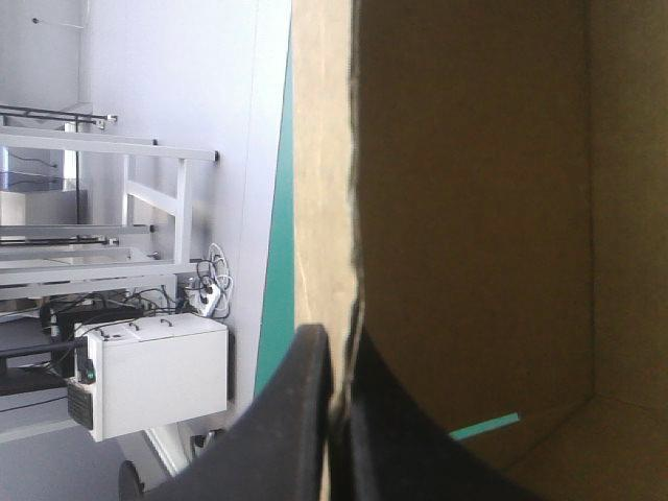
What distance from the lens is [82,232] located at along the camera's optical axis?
4818 mm

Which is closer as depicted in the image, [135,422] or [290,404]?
[290,404]

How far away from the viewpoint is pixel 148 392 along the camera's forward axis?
4.135 meters

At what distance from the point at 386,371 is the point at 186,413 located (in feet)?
14.723

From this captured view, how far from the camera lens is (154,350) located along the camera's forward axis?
4.070m

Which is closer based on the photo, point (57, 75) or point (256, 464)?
point (256, 464)

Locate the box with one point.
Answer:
(470, 209)

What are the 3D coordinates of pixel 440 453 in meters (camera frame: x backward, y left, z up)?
(-0.068, -0.015, -0.030)

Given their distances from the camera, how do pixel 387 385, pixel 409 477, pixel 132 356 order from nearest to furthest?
pixel 409 477, pixel 387 385, pixel 132 356

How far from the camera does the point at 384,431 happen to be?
0.074 metres

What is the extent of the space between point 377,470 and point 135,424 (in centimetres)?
467.6

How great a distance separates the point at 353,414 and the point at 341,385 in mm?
15

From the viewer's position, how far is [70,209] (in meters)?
5.286

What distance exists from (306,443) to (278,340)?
1.561 ft

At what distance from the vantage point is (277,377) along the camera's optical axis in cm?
9.1

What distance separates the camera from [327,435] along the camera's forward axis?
0.098 metres

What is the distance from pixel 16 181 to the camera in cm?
510.5

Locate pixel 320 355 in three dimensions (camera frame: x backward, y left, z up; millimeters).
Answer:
(-99, 2, -25)
